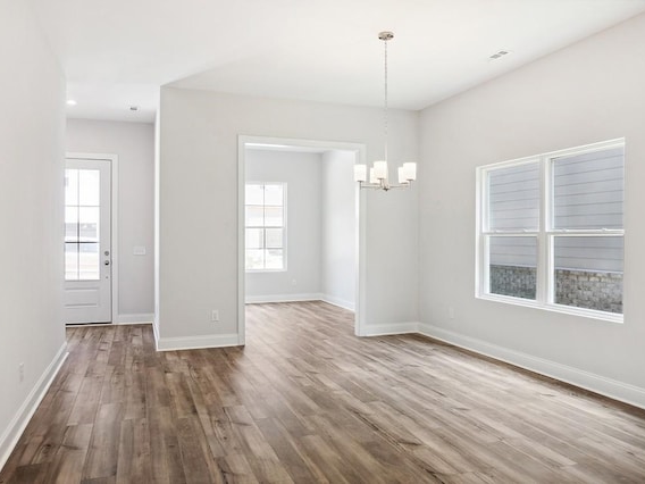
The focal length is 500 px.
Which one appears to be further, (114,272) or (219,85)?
(114,272)

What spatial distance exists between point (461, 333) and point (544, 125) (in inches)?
98.7

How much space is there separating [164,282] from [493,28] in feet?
13.6

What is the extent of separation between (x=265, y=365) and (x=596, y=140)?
3602 millimetres

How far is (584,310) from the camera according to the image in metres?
4.39

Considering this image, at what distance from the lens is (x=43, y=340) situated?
410cm

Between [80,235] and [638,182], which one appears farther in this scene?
[80,235]

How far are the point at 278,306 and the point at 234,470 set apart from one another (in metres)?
6.52

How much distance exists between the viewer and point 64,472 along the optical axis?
2.69m

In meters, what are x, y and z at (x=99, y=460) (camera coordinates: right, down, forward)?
(-1.27, 1.24, 2.84)

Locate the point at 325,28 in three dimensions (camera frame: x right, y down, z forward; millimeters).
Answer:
(22, -1746, 4134)

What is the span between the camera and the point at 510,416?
3590 millimetres

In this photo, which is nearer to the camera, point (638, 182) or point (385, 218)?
point (638, 182)

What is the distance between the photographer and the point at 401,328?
6.71m

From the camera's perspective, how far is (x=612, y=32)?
4.10 m

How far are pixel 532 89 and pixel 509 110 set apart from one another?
34 centimetres

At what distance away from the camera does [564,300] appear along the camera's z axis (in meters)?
4.61

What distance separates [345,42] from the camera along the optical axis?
442 centimetres

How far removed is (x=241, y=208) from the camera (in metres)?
5.94

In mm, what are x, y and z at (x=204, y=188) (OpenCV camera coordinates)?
(-1360, -624, 5807)

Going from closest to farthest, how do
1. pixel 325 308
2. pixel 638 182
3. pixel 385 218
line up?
pixel 638 182 → pixel 385 218 → pixel 325 308

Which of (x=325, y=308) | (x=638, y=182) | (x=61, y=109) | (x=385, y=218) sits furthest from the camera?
(x=325, y=308)

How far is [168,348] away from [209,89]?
297cm
